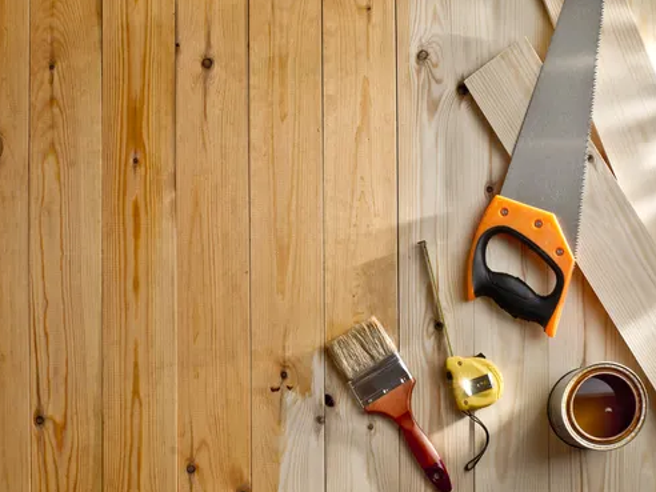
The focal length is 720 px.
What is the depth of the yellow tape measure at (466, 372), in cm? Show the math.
Edge pixels: (424, 241), (472, 470)
Actual size: about 35.8 cm
Apparent size = sqrt((472 - 424)^2 + (470 - 241)^2) = 234 px
Distance = focal length * actual size / apparent size = 720 * 35.8 / 234 = 110.2 cm
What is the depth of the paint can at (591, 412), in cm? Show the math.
Edge pixels: (546, 406), (647, 406)
Actual size: about 14.7 cm
Apparent size = 647 - 546 = 101 px
Distance = focal length * actual size / apparent size = 720 * 14.7 / 101 = 104.8 cm
